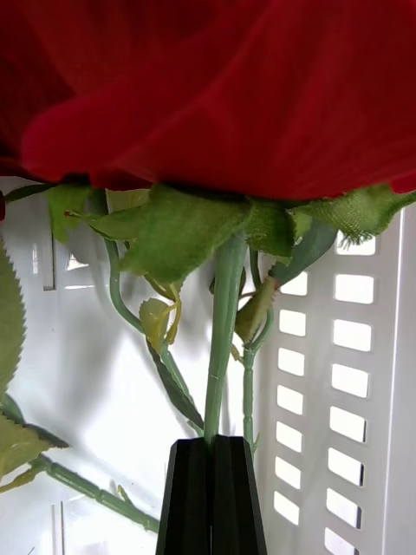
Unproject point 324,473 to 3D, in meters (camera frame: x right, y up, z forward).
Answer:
(0.070, -0.113, 0.196)

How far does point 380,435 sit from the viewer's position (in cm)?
16.9

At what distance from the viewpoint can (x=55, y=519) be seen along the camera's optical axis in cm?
16.6

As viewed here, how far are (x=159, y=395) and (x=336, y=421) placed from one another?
0.100 meters

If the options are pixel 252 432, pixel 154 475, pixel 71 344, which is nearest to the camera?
pixel 71 344

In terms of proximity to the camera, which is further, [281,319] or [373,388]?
[281,319]

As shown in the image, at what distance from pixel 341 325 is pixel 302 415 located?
0.064 metres

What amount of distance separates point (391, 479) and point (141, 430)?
131mm

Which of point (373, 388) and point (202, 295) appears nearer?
point (373, 388)

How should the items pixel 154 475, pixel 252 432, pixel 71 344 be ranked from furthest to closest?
pixel 252 432 → pixel 154 475 → pixel 71 344

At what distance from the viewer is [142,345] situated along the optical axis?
0.616ft

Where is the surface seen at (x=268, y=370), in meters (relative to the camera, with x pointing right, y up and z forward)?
(0.043, -0.061, 0.226)

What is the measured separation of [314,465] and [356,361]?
0.241 ft

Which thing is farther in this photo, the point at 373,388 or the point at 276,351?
the point at 276,351

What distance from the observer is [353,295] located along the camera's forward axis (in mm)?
176

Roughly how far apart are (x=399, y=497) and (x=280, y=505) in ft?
0.279

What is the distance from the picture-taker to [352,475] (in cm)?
18.3

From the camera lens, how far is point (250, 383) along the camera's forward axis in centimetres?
22.6

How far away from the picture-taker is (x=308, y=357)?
201mm

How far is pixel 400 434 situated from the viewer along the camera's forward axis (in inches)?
6.39

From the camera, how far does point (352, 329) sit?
0.178 metres

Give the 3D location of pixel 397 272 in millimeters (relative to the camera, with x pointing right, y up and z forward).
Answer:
(91, 3, 158)

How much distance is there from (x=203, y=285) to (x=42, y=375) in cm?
9.7
